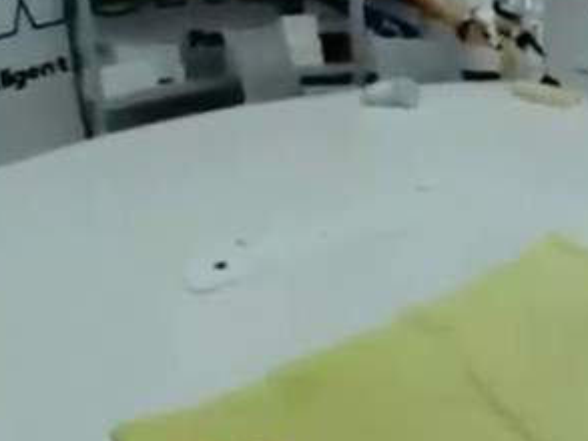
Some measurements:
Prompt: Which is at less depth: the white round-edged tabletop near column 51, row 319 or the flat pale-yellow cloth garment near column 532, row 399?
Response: I'd say the flat pale-yellow cloth garment.

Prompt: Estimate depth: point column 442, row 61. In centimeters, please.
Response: Roughly 135.8 centimeters.

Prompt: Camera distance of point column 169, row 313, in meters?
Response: Approximately 0.254 meters.

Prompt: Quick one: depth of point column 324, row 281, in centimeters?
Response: I'd say 28.3 centimeters.

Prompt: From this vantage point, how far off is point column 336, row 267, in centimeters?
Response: Looks like 29.9 centimeters.

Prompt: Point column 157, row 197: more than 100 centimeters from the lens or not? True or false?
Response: False.

